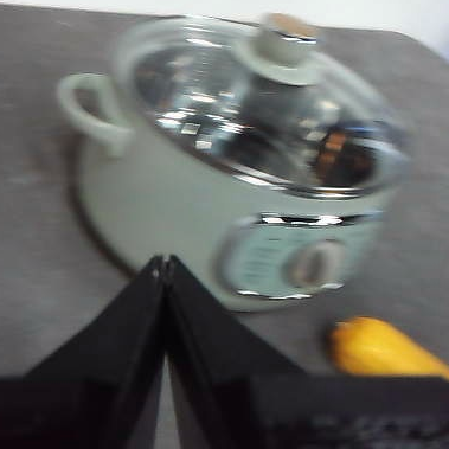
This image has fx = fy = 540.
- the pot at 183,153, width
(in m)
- 0.268 m
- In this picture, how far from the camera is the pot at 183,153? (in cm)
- 33.4 cm
